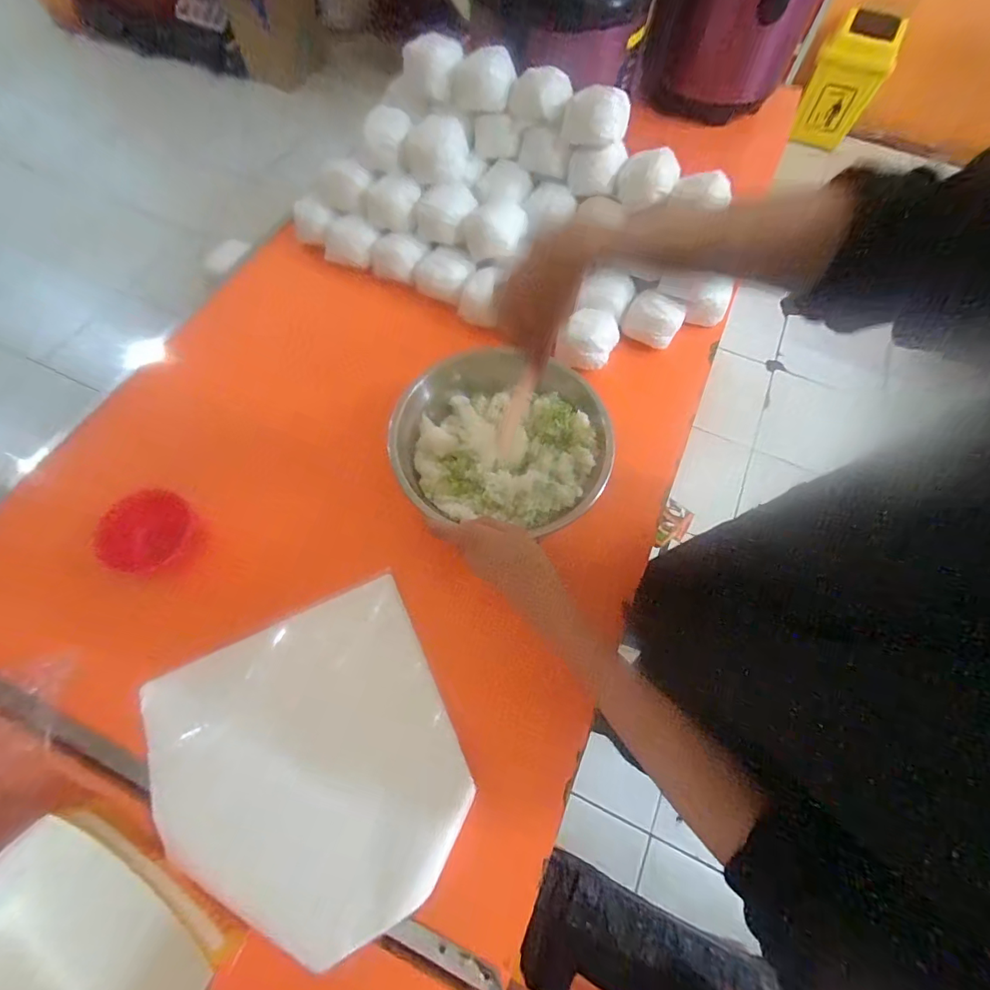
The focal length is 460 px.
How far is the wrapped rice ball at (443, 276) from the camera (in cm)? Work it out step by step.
Opposite edges: (454, 248), (429, 297)
Actual size ≈ 7.7 cm
Size in the image = √((454 − 429)² + (297 − 248)²) = 55 px
Distance = focal length × actual size / size in the image = 460 × 7.7 / 55 = 64.4 cm
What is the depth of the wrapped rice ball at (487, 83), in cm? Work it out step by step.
Opposite edges: (487, 45), (487, 113)
Actual size ≈ 8.7 cm
Size in the image = 113 − 45 = 68 px
Distance = focal length × actual size / size in the image = 460 × 8.7 / 68 = 58.9 cm
